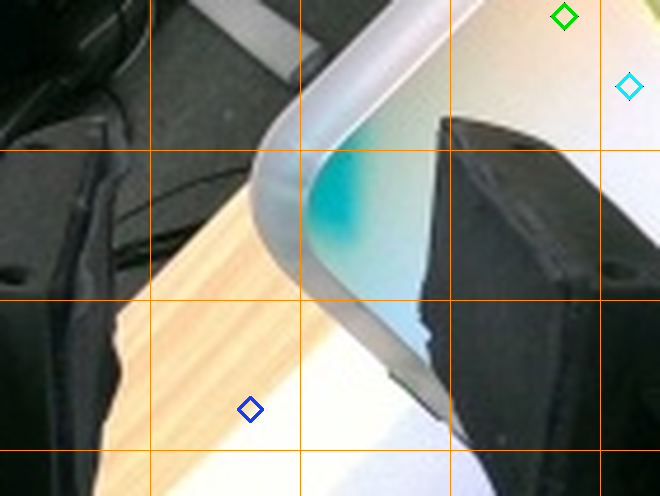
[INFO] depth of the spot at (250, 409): 30.7cm
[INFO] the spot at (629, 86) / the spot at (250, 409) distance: 20.3cm
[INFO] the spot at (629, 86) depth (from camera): 12.6cm
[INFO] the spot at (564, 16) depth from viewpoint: 11.6cm
